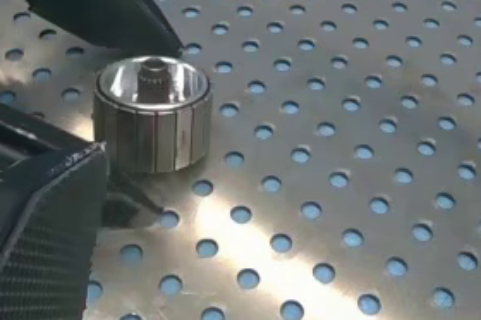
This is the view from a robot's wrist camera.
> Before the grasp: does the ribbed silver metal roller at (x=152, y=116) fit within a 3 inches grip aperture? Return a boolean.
True
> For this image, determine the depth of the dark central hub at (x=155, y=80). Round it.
9 inches
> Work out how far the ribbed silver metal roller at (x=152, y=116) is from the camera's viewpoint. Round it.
9 inches
